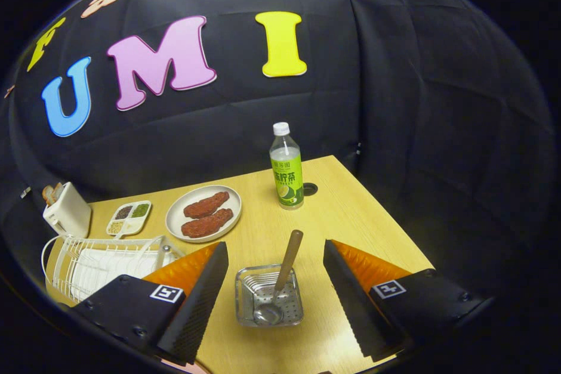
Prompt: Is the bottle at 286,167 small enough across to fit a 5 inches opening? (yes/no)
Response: yes

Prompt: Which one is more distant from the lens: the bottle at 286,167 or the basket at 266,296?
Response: When the bottle at 286,167 and the basket at 266,296 are compared by camera distance, the farther is the bottle.

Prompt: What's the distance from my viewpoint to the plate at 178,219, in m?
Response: The estimated depth of the plate at 178,219 from the camera is 0.427 metres.

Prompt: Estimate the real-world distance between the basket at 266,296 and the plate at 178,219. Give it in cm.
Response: distance from the basket at 266,296 to the plate at 178,219 is roughly 31.5 centimetres

